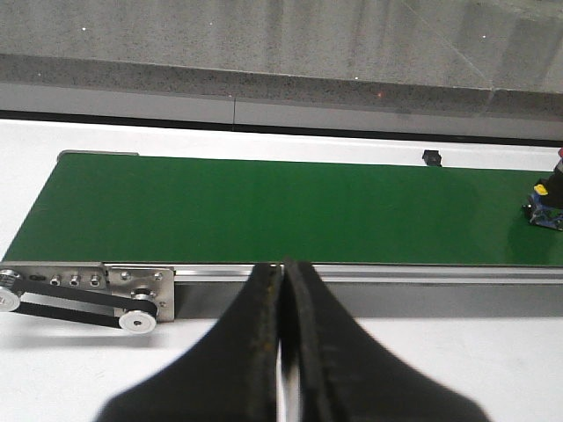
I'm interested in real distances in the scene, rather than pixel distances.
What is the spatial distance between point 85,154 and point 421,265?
0.347 metres

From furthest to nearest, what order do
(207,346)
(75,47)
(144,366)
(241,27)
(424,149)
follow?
(241,27) > (424,149) > (75,47) > (144,366) > (207,346)

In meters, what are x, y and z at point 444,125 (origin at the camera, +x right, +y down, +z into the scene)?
(0.250, -0.102, 0.667)

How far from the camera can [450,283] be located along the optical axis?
1.268ft

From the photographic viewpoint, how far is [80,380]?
334 millimetres

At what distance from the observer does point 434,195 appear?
45.2 cm

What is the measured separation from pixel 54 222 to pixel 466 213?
1.258 feet

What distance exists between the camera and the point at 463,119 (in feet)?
2.169

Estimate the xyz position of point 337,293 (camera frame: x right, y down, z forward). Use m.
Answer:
(0.055, 0.101, 0.428)

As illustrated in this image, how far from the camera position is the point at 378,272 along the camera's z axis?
37.0 cm

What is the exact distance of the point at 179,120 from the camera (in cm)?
64.6

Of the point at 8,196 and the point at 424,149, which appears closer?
the point at 8,196

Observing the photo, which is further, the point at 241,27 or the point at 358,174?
the point at 241,27

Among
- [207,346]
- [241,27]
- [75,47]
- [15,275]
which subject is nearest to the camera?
[207,346]

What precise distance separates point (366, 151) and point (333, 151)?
0.050 metres

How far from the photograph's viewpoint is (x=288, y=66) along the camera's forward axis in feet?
2.043

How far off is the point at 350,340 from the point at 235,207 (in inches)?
13.27

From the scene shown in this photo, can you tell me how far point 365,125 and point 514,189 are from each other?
24.8cm

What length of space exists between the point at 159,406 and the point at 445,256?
365 mm

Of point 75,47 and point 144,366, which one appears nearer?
point 144,366

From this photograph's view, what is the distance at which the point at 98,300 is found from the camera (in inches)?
12.95

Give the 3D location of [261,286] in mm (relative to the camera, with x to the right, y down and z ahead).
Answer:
(-5, 23, 103)

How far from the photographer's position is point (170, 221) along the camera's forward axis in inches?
15.15
